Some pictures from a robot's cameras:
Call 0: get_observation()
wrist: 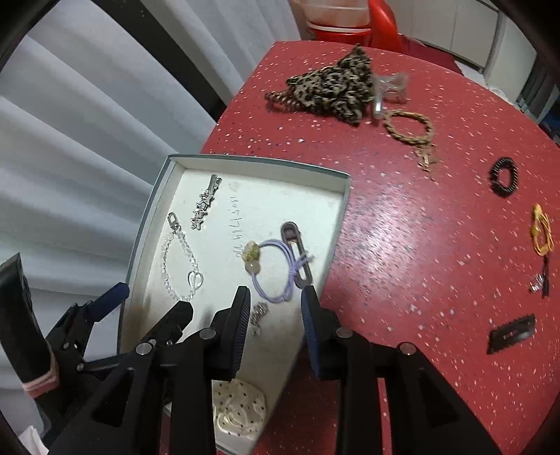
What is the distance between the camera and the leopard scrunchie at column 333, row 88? About 7.0in.
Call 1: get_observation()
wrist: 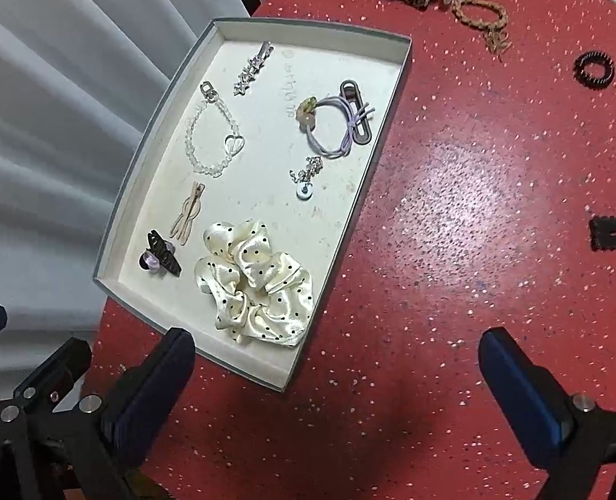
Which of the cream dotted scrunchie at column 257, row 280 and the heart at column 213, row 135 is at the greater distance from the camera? The heart.
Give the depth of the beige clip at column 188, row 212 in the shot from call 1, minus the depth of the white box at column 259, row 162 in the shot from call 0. 3.9in.
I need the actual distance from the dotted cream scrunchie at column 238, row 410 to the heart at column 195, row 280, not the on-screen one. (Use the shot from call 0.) About 5.5in.
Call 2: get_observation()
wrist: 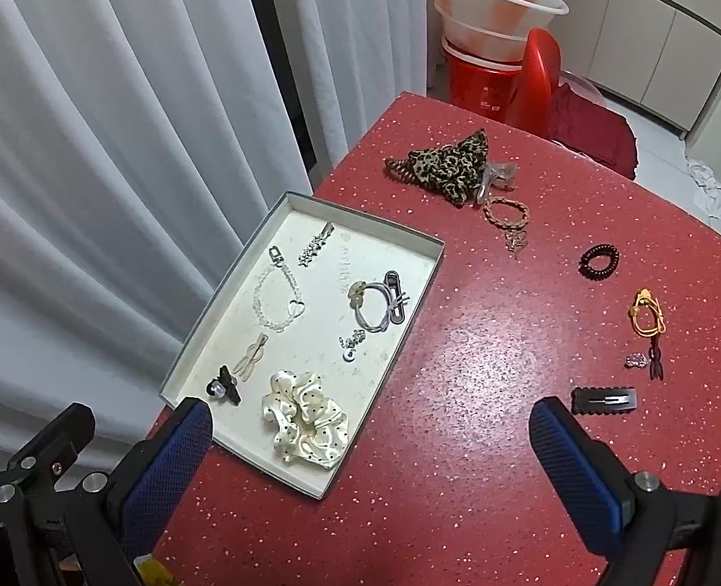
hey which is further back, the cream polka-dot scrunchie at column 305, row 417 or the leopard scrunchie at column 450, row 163 The leopard scrunchie.
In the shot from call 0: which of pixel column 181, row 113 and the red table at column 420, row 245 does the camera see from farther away Pixel column 181, row 113.
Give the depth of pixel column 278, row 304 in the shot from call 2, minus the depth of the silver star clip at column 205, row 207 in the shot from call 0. 7.7in.
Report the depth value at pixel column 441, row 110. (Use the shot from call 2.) About 21.8in.
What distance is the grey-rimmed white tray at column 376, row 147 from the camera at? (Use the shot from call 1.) About 9.1in.
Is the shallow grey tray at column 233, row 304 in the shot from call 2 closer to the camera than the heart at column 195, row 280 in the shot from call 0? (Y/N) N.
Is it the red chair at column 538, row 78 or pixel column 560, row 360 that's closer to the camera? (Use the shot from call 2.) Pixel column 560, row 360.
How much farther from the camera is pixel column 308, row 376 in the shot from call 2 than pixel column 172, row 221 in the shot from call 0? 3.9in.
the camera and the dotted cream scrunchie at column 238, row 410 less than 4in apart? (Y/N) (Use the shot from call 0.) N.
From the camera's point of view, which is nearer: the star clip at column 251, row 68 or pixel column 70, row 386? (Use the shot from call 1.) Pixel column 70, row 386.
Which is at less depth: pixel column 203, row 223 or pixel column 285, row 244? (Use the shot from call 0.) Pixel column 285, row 244.
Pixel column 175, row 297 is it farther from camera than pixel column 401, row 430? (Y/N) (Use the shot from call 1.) Y.
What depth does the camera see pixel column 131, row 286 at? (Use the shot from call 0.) About 8.6in.
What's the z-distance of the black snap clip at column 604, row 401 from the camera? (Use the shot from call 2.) About 12.9in.
